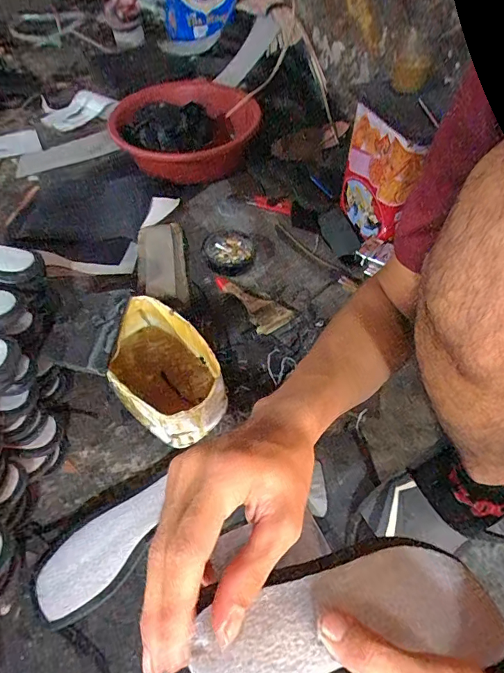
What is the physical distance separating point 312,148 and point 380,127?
0.375m

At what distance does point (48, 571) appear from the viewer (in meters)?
0.483

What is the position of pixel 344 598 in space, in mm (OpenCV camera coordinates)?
(55, 156, 249)

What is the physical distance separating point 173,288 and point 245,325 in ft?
0.462

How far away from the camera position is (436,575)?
0.960ft

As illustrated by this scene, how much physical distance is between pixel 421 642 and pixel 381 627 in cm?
2.6

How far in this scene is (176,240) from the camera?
782mm

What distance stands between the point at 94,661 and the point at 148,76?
156.9 cm

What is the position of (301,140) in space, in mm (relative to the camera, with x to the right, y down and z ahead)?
(121, -479, 1019)

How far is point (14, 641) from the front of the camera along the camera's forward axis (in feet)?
1.499

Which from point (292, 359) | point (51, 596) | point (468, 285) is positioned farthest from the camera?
point (292, 359)

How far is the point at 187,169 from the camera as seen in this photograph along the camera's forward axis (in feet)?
2.954

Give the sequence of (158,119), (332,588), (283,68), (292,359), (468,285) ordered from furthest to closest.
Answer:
(283,68) > (158,119) > (292,359) > (332,588) > (468,285)

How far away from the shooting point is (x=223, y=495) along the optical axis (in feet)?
0.699

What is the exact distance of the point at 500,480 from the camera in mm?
400

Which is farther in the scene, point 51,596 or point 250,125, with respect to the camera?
point 250,125

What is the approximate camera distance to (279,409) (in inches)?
11.41

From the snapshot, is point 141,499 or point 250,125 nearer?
point 141,499

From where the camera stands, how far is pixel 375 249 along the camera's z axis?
29.96 inches

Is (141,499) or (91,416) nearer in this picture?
(141,499)

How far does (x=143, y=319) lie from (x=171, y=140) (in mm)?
533

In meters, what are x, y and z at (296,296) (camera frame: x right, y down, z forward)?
(0.080, -0.073, 0.760)

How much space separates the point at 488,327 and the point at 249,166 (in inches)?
34.28
